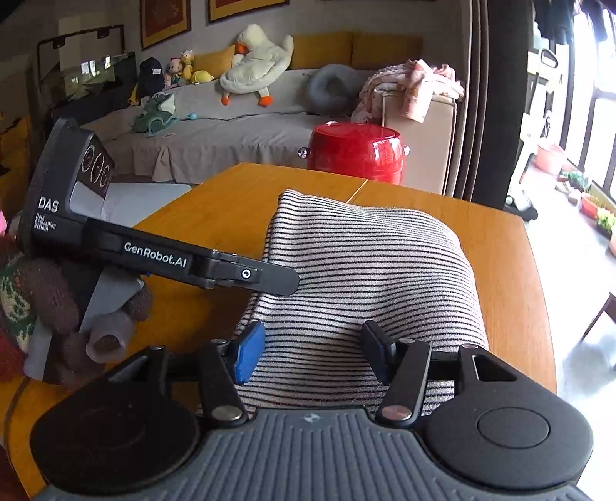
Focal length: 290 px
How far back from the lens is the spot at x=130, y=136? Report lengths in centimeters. Maybe 152.2 centimeters.
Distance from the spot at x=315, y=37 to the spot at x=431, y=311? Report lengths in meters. It's about 1.819 meters.
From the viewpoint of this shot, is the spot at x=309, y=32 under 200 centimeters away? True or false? true
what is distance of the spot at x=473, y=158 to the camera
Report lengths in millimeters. It's about 947 millimeters away.
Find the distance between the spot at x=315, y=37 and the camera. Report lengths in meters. That's 1.332 meters.
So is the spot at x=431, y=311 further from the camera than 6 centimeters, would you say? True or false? true
